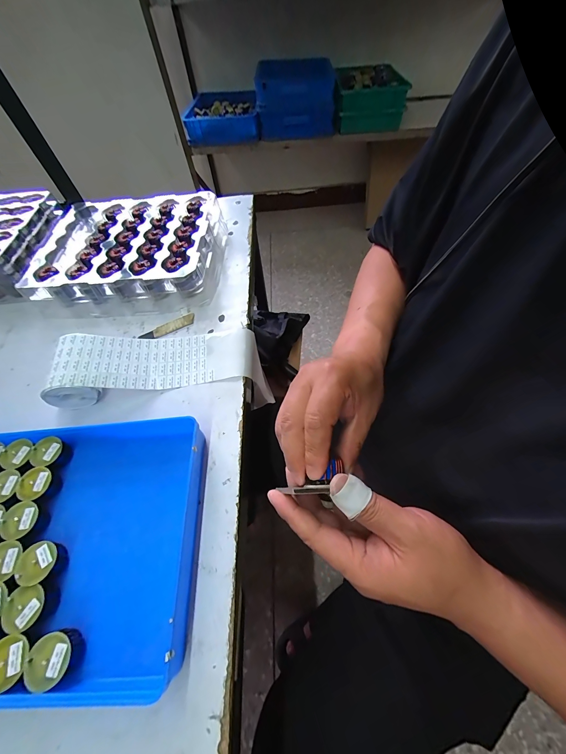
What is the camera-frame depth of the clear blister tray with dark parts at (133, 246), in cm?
52.3
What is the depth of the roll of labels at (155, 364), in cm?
40.1
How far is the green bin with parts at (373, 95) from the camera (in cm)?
124.6
